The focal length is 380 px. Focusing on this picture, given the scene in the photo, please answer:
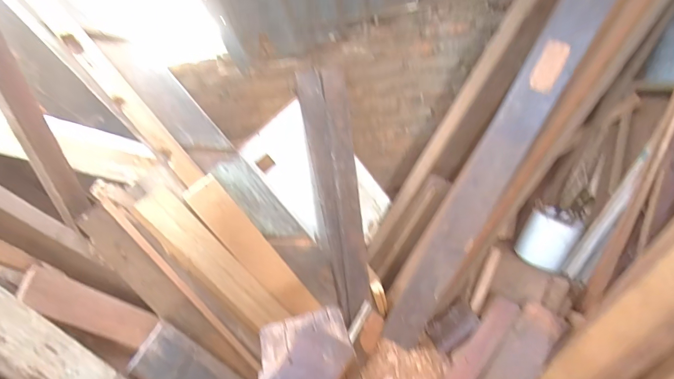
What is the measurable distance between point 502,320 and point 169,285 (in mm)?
1059

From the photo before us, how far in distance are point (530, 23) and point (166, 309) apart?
4.440ft

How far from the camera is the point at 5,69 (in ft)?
2.789

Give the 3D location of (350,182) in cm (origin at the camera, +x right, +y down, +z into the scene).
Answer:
(4.7, -2.4, 134.1)

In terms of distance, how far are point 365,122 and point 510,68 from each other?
550mm

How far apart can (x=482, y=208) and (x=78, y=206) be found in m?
1.194

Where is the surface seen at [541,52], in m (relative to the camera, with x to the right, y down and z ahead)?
(0.555, -0.371, 1.019)

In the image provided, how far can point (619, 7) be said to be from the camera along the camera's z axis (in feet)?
3.102

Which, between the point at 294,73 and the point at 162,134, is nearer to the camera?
the point at 162,134

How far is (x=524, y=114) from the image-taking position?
3.533ft

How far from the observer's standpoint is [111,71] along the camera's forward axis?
103.8cm

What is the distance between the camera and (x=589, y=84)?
3.502 ft

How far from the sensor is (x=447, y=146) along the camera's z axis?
1376mm

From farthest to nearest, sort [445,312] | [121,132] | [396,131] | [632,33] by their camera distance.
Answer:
[396,131] > [445,312] > [121,132] > [632,33]

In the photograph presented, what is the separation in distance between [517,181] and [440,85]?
1.724 ft

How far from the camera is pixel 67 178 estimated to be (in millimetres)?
1031

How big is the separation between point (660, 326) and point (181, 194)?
1345 millimetres

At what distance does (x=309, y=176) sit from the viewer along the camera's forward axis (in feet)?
4.747

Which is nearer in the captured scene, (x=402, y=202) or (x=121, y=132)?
(x=121, y=132)

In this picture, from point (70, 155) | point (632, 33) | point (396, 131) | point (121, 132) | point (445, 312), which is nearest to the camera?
point (632, 33)

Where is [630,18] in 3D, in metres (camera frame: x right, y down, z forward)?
(0.760, -0.444, 0.973)

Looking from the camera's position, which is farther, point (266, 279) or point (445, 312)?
point (445, 312)

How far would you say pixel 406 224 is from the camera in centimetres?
146.5
